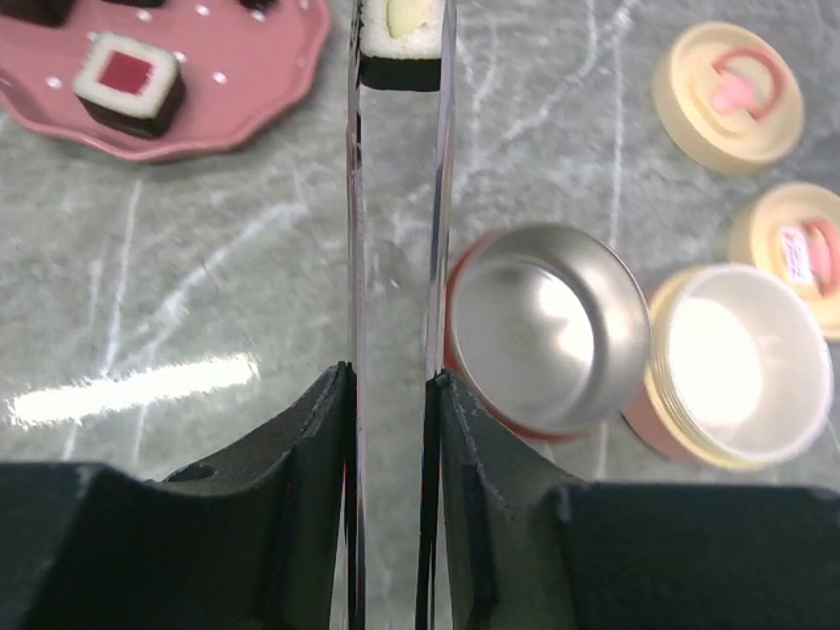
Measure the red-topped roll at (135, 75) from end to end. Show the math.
True span ≈ 4.7 cm
Edge pixels: (111, 126), (151, 45)
Span in the image = sqrt((151 - 111)^2 + (126 - 45)^2) = 90 px
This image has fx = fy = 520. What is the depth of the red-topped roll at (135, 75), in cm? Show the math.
Distance = focal length * true span / span in the image = 520 * 4.7 / 90 = 27.2 cm
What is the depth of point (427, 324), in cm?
30.1
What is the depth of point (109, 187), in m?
0.28
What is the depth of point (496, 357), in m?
0.30
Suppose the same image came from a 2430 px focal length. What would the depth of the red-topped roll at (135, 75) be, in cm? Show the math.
Distance = focal length * true span / span in the image = 2430 * 4.7 / 90 = 126.9 cm
